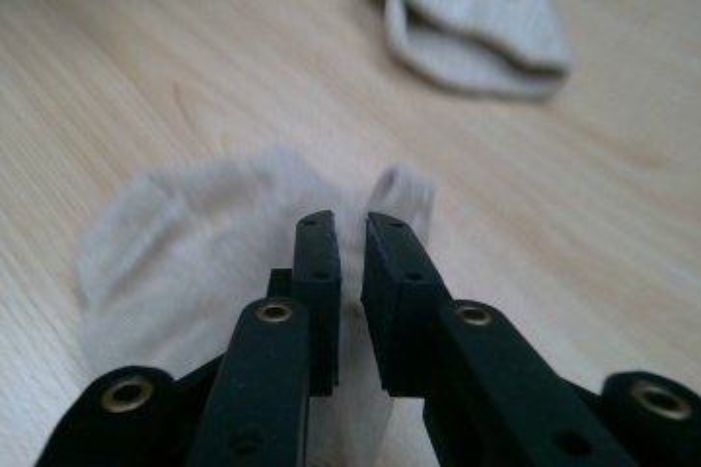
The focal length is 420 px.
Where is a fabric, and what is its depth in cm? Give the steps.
Position in the image: (483, 45)
Opposite edges: (390, 48), (567, 48)
Size in the image = 567 - 390 = 177 px
True size ≈ 7.4 cm
Distance = focal length * true size / size in the image = 420 * 7.4 / 177 = 17.6 cm
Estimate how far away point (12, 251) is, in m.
0.124
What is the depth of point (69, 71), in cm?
16.3
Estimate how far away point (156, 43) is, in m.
0.176
